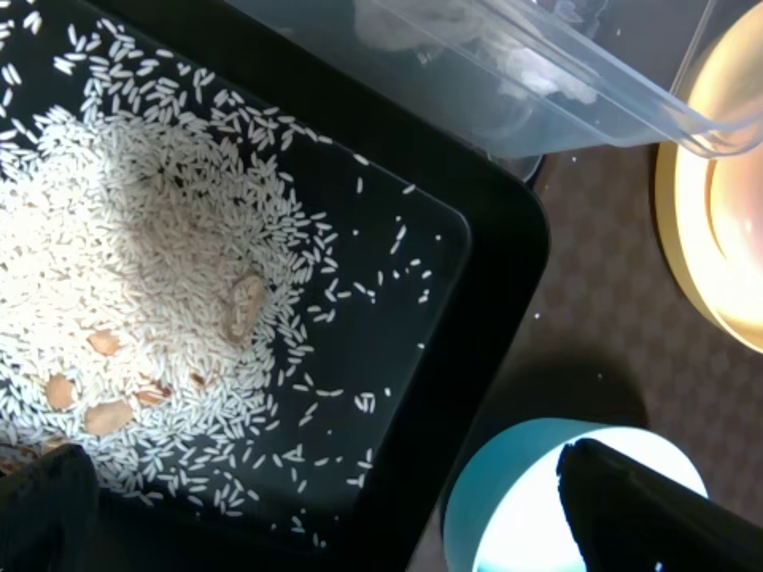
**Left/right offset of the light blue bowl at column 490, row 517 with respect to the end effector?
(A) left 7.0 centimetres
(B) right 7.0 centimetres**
B

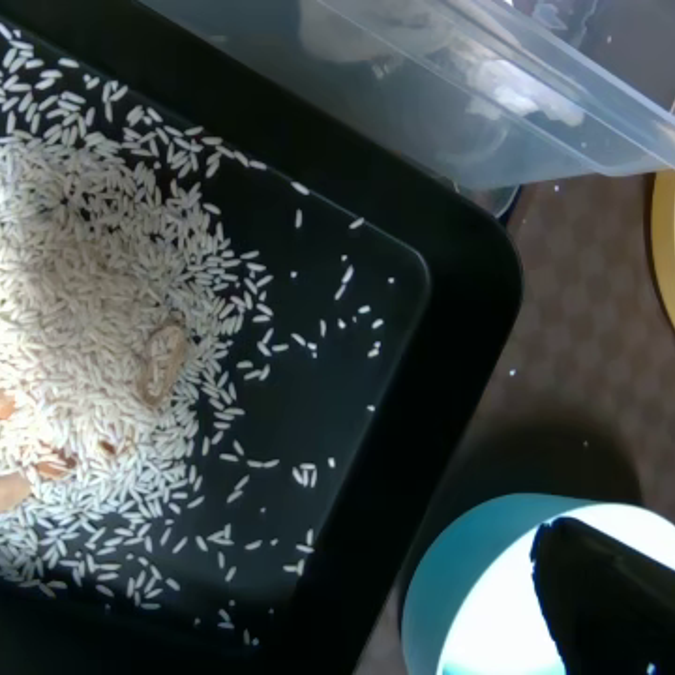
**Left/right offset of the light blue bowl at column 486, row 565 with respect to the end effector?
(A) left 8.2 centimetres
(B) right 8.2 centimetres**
B

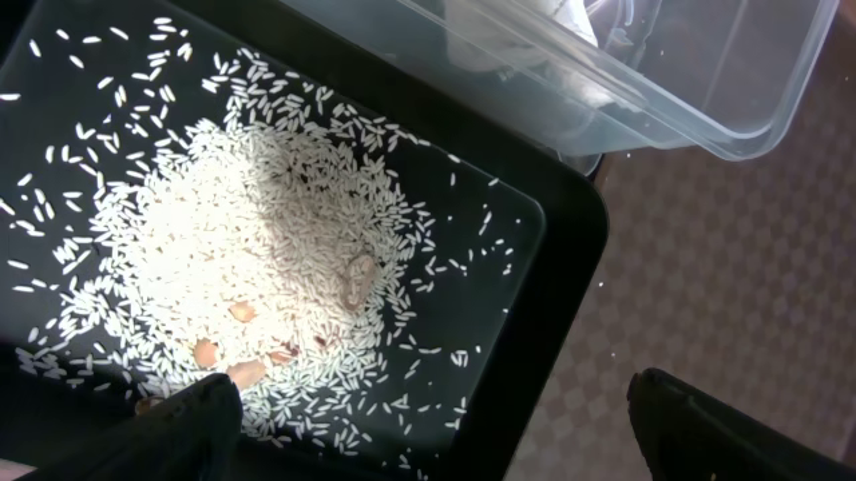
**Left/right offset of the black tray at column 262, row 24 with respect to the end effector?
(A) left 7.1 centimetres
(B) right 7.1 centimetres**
A

